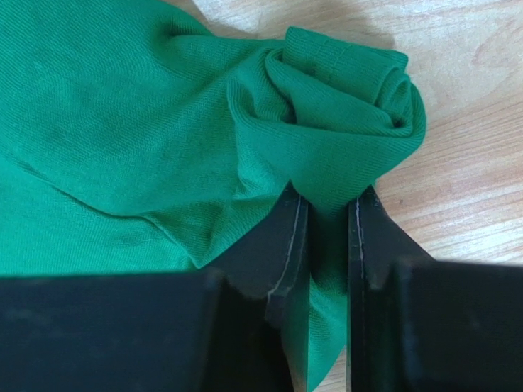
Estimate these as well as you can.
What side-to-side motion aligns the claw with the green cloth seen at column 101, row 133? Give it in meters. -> 0.071 m left
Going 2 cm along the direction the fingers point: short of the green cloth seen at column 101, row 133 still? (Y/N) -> N
